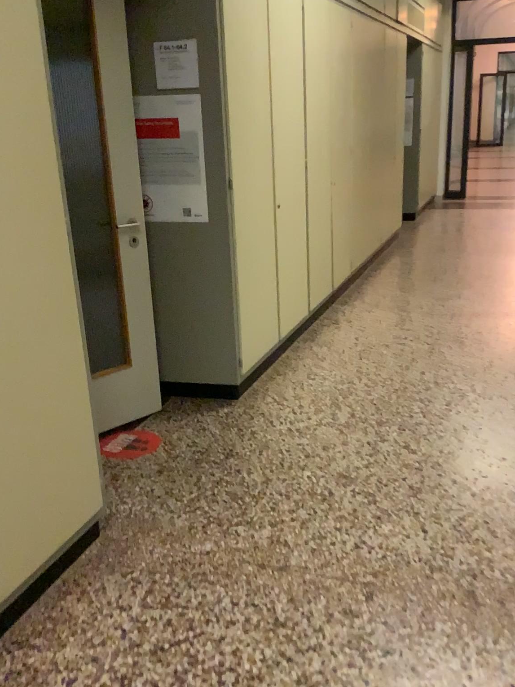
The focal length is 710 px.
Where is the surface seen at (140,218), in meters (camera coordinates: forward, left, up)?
(3.40, 0.56, 0.60)

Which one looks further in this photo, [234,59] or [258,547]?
[234,59]

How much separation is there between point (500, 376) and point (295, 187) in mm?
1668

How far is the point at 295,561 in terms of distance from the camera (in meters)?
2.46

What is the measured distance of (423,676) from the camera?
1.94m

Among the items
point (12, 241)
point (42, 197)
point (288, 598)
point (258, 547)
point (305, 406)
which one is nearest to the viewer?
point (12, 241)

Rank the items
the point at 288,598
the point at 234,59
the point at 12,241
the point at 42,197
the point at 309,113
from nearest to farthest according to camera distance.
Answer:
the point at 12,241 < the point at 42,197 < the point at 288,598 < the point at 234,59 < the point at 309,113

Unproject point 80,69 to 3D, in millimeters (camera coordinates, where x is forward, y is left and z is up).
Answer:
(3515, 869, 1341)

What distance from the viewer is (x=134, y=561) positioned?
97.7 inches

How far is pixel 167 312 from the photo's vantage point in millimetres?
3727

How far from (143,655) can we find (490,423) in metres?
2.07

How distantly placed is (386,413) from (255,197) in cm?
131

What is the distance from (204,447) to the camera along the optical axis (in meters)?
3.32

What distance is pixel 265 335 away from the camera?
4129mm

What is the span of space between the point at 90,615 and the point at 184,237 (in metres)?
1.93

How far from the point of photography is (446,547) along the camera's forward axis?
2.49 metres

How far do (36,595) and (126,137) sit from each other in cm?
202

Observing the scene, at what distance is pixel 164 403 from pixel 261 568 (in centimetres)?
154

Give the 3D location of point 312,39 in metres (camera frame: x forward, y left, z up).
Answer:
(4.52, -0.35, 1.93)

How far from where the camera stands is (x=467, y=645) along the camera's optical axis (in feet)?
6.70

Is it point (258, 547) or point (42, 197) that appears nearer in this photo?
point (42, 197)

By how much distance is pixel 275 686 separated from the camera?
1.94 meters

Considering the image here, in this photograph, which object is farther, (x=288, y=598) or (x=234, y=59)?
(x=234, y=59)
